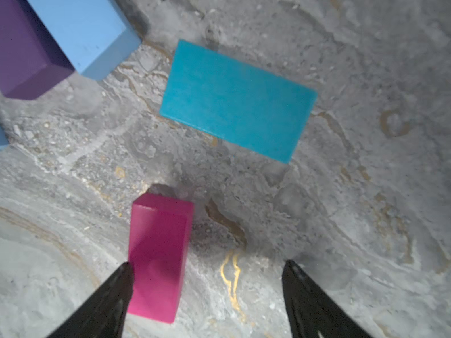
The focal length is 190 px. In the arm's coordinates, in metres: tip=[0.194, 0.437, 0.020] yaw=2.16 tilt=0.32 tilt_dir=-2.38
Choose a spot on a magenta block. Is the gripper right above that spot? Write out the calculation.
Magenta block: pixel (160, 228)
Going straight down, the gripper lands at: (212, 256)
Offset right in the image: about -0.023 m
Offset up in the image: about 0.023 m
Image right, in the arm's axes = (cos(yaw), sin(yaw)) = (cos(2.16), sin(2.16)) = (-0.556, 0.831)
Image up, in the arm's axes = (-sin(yaw), cos(yaw)) = (-0.831, -0.556)
Move = offset right * image right + offset up * image up = -0.023 * (-0.556, 0.831) + 0.023 * (-0.831, -0.556) = (-0.006, -0.032) m
Goal = tip + move = (0.194, 0.437) + (-0.006, -0.032) = (0.188, 0.405) m
Distance to move = sqrt((-0.006)^2 + (-0.032)^2) = 0.033 m
Lined up (within 0.02 m)? 0.033 >= 0.02, so no
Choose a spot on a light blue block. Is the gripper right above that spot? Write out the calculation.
Light blue block: pixel (86, 23)
Going straight down, the gripper lands at: (212, 256)
Offset right in the image: about -0.053 m
Offset up in the image: about 0.105 m
Image right, in the arm's axes = (cos(yaw), sin(yaw)) = (cos(2.16), sin(2.16)) = (-0.556, 0.831)
Image up, in the arm's axes = (-sin(yaw), cos(yaw)) = (-0.831, -0.556)
Move = offset right * image right + offset up * image up = -0.053 * (-0.556, 0.831) + 0.105 * (-0.831, -0.556) = (-0.058, -0.102) m
Goal = tip + move = (0.194, 0.437) + (-0.058, -0.102) = (0.136, 0.335) m
Distance to move = sqrt((-0.058)^2 + (-0.102)^2) = 0.117 m
Lined up (within 0.02 m)? 0.117 >= 0.02, so no
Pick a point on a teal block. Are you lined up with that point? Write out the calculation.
Teal block: pixel (223, 96)
Going straight down, the gripper lands at: (212, 256)
Offset right in the image: about 0.004 m
Offset up in the image: about 0.078 m
Image right, in the arm's axes = (cos(yaw), sin(yaw)) = (cos(2.16), sin(2.16)) = (-0.556, 0.831)
Image up, in the arm's axes = (-sin(yaw), cos(yaw)) = (-0.831, -0.556)
Move = offset right * image right + offset up * image up = 0.004 * (-0.556, 0.831) + 0.078 * (-0.831, -0.556) = (-0.067, -0.040) m
Goal = tip + move = (0.194, 0.437) + (-0.067, -0.040) = (0.127, 0.397) m
Distance to move = sqrt((-0.067)^2 + (-0.040)^2) = 0.078 m
Lined up (within 0.02 m)? 0.078 >= 0.02, so no
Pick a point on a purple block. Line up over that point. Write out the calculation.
Purple block: pixel (26, 62)
Going straight down, the gripper lands at: (212, 256)
Offset right in the image: about -0.084 m
Offset up in the image: about 0.092 m
Image right, in the arm's axes = (cos(yaw), sin(yaw)) = (cos(2.16), sin(2.16)) = (-0.556, 0.831)
Image up, in the arm's axes = (-sin(yaw), cos(yaw)) = (-0.831, -0.556)
Move = offset right * image right + offset up * image up = -0.084 * (-0.556, 0.831) + 0.092 * (-0.831, -0.556) = (-0.030, -0.121) m
Goal = tip + move = (0.194, 0.437) + (-0.030, -0.121) = (0.164, 0.316) m
Distance to move = sqrt((-0.030)^2 + (-0.121)^2) = 0.125 m
Lined up already (within 0.02 m)? 0.125 >= 0.02, so no
